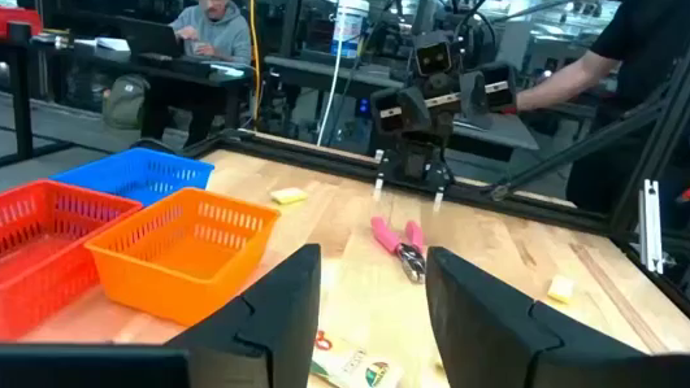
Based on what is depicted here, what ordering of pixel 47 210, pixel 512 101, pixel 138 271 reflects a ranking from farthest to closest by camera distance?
pixel 512 101
pixel 47 210
pixel 138 271

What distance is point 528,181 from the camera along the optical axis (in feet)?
2.394

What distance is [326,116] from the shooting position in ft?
3.887

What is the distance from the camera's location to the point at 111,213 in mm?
399

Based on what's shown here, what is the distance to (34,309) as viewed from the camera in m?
0.301

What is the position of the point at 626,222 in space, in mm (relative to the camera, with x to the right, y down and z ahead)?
(480, 49, 726)

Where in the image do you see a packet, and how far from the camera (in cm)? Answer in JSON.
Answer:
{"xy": [355, 374], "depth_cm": 33.2}

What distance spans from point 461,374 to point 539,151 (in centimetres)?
114.1

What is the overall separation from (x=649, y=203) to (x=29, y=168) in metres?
3.018

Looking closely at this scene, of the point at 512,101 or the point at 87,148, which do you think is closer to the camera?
the point at 512,101

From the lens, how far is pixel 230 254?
449 millimetres

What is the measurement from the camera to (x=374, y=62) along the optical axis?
4.578ft

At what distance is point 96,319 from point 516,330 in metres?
0.355

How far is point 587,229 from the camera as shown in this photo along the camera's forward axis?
743 millimetres

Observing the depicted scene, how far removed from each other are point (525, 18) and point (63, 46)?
3132mm

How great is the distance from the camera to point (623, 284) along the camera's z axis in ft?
1.888

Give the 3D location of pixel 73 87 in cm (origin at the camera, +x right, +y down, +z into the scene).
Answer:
(-242.1, -94.9, 363.7)

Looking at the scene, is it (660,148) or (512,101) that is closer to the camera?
(512,101)
